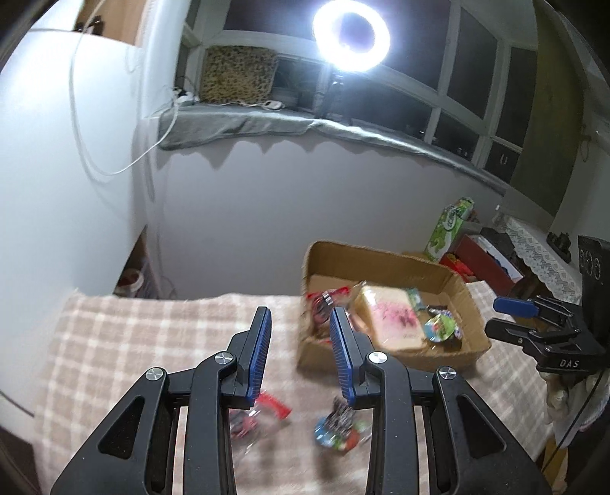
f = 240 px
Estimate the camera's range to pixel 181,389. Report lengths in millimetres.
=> 63 mm
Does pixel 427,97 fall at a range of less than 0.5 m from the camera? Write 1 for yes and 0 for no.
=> 0
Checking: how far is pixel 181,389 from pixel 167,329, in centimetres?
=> 21.4 cm
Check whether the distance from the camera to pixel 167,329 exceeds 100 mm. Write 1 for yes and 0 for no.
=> 1
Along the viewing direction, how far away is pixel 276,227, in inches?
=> 28.7 in
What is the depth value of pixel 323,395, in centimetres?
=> 21.4 cm
